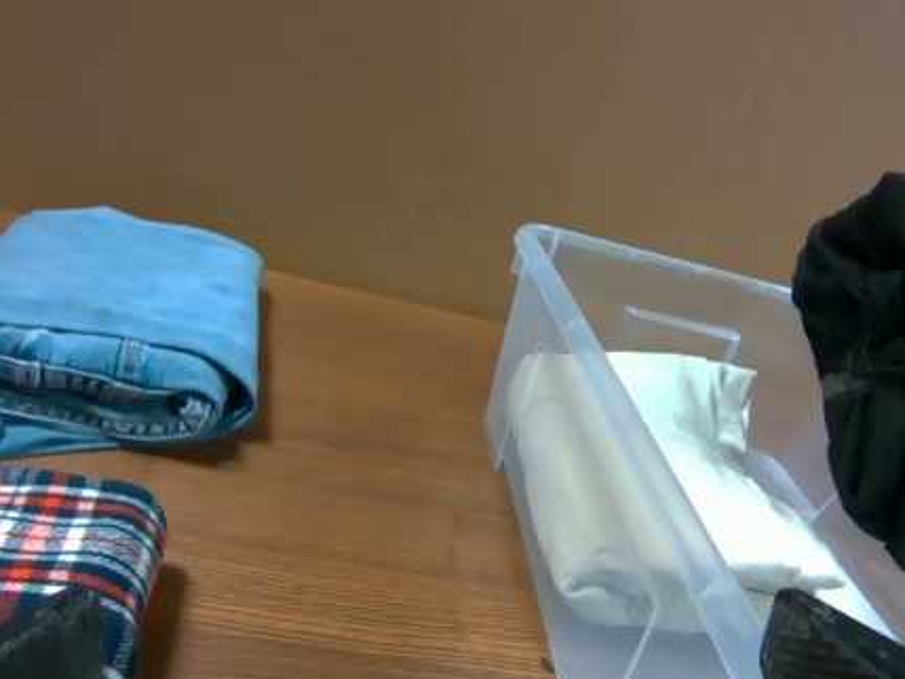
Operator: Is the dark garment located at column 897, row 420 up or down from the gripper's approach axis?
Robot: down
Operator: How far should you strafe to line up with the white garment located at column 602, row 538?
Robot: right: 6.8 cm
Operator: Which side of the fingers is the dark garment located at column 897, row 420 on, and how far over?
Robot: right: 20.6 cm
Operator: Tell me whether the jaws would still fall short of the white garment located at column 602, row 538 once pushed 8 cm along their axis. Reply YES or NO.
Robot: YES
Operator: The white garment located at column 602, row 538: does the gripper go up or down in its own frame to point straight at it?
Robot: down
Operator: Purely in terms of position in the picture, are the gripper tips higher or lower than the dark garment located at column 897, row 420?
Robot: lower
